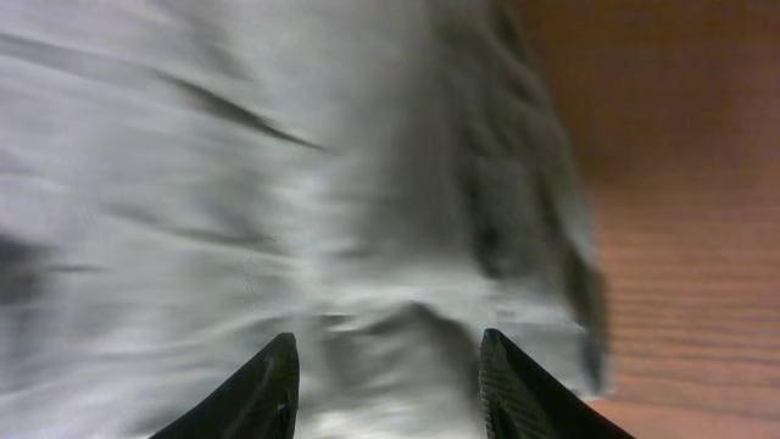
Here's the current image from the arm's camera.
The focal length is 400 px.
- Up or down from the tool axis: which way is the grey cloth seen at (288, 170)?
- Up
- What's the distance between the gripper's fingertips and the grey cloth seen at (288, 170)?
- Around 8.0 centimeters
